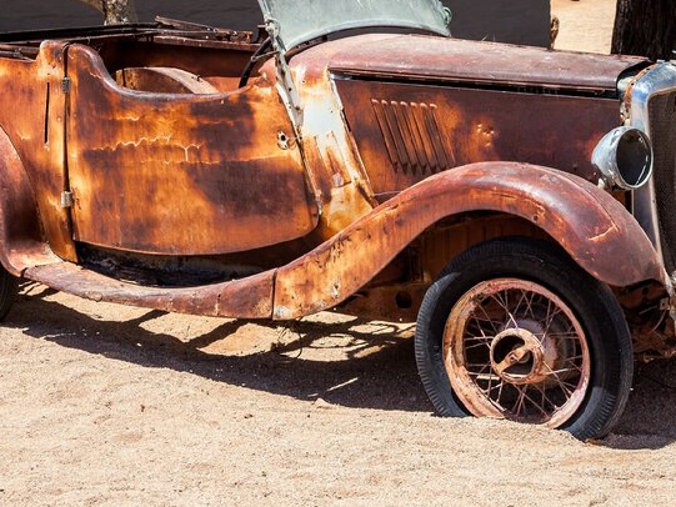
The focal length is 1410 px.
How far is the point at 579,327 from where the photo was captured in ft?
14.1

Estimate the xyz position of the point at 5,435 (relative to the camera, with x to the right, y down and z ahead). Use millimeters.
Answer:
(-1021, 557, 4490)

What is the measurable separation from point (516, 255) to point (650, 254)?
1.34 feet

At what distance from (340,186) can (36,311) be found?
1873 mm

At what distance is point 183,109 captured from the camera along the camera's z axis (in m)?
5.17

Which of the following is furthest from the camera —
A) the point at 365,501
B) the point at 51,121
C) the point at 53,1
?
the point at 53,1

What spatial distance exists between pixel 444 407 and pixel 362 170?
872 mm

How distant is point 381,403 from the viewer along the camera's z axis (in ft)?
16.4

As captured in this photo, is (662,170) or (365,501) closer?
(365,501)

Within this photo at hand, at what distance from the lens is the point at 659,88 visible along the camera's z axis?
449cm

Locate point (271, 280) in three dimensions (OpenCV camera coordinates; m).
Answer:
(-0.23, 0.09, 4.89)

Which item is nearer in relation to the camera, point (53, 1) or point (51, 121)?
point (51, 121)

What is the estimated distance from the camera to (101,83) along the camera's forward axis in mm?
5379

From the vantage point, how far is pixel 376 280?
15.6 ft

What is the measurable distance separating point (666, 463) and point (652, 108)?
1.15 meters

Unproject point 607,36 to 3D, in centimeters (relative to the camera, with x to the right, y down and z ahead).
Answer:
(274, -220, 1414)

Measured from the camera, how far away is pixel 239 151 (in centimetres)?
506

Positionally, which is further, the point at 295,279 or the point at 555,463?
the point at 295,279

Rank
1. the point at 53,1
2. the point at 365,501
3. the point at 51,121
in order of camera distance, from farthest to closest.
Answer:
the point at 53,1 > the point at 51,121 > the point at 365,501

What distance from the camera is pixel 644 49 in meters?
9.28

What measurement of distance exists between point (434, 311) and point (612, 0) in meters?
12.8

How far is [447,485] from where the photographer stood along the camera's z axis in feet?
12.9

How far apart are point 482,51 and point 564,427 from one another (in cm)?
138
